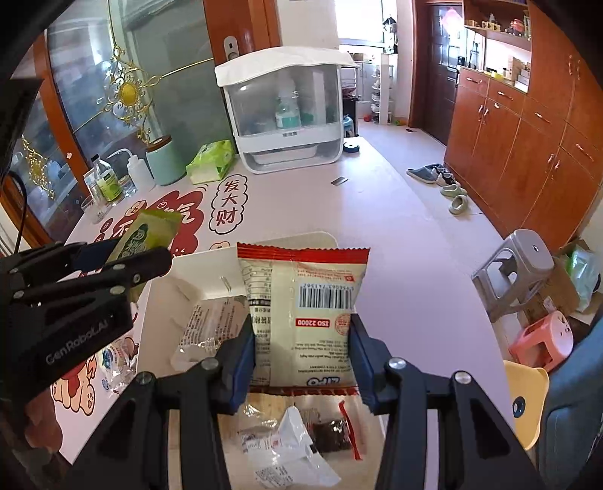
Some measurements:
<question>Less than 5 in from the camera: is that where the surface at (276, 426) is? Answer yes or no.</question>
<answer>No.</answer>
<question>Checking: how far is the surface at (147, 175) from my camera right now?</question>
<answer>567 mm or so.</answer>
